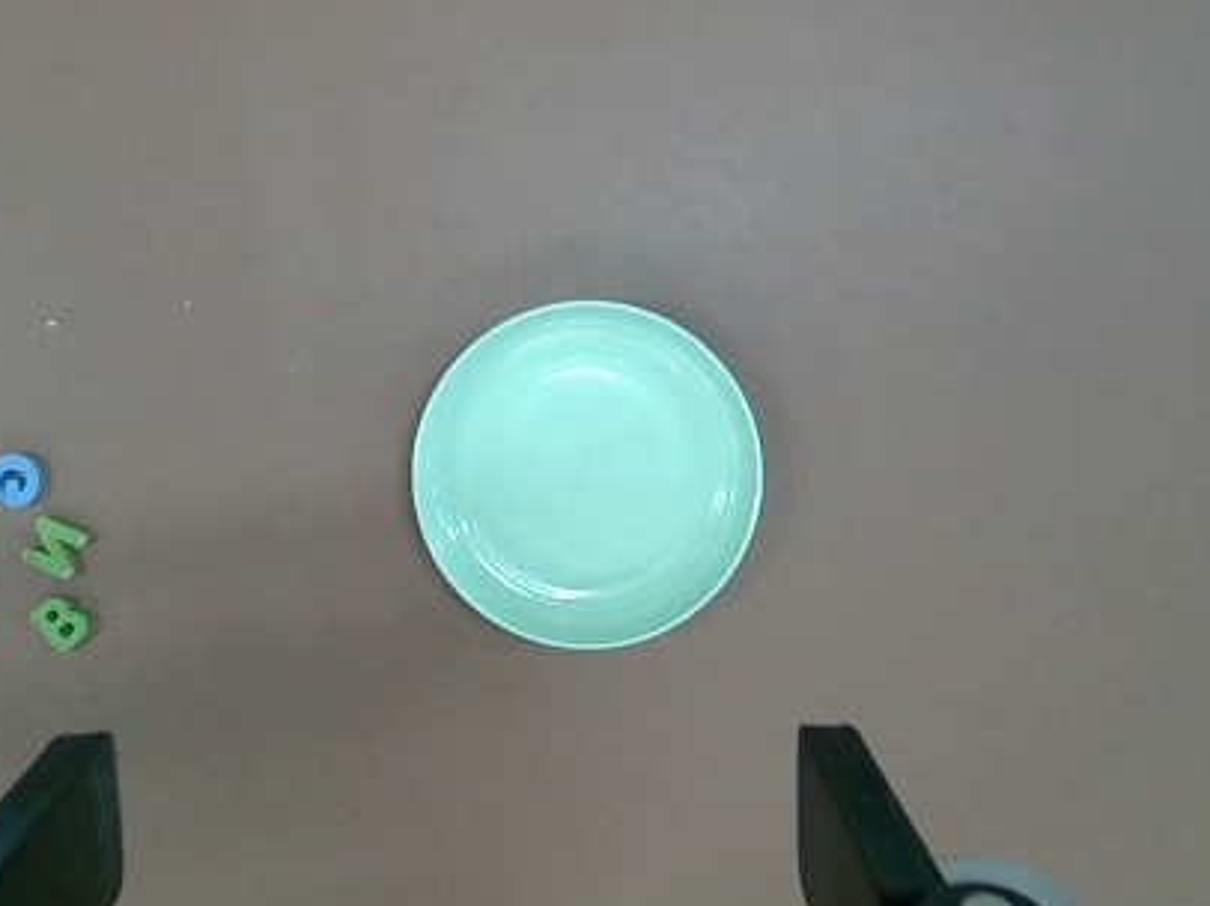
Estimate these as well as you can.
### Determine whether the mint plate is narrower than 10 centimetres. True or false?
false

